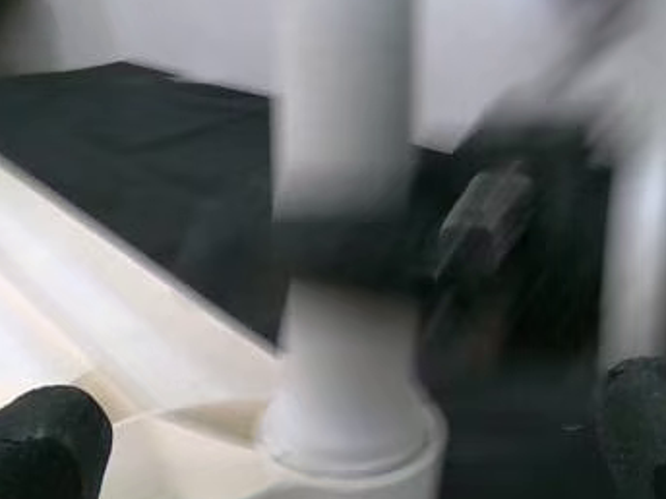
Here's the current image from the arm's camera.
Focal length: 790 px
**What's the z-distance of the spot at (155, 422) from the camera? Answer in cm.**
26 centimeters.

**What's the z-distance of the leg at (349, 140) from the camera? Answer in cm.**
20 centimeters.

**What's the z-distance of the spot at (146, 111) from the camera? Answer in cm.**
81 centimeters.

